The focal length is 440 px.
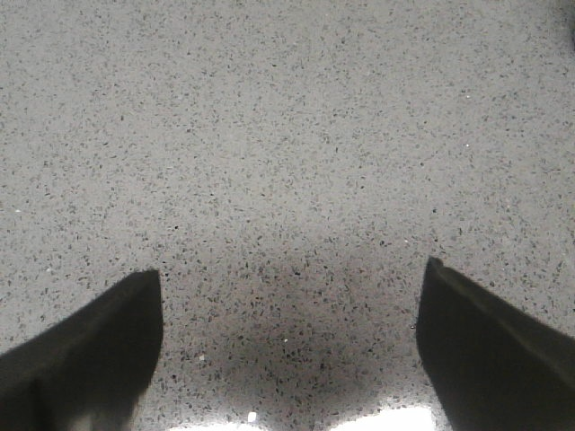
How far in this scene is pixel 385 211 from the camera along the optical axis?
28.4 cm

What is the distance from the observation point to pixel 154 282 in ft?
0.34

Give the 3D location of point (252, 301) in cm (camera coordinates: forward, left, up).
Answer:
(26.6, 2.2, -6.4)

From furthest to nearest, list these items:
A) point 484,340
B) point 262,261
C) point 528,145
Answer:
point 528,145 → point 262,261 → point 484,340

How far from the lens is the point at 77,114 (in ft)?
1.03

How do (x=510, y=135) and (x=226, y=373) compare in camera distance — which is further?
(x=510, y=135)

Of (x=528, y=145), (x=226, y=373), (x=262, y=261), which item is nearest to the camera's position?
(x=226, y=373)

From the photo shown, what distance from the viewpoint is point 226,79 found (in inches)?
12.70

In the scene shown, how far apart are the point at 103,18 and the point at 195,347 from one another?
258mm

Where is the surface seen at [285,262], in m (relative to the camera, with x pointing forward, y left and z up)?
(0.274, 0.002, -0.042)

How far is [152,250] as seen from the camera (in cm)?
27.8

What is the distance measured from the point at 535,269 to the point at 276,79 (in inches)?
8.33

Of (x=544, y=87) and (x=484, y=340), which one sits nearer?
(x=484, y=340)

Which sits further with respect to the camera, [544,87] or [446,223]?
[544,87]

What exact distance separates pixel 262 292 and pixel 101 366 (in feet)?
0.62

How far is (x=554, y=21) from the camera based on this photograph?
33.5 cm

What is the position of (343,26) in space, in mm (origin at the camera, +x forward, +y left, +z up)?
(337, -42, 129)

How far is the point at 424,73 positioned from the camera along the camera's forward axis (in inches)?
12.63

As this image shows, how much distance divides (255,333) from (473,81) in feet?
0.75

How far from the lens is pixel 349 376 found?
0.25 m

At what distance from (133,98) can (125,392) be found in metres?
0.27

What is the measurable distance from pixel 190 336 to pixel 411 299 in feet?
0.44

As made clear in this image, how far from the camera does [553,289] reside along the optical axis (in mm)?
265
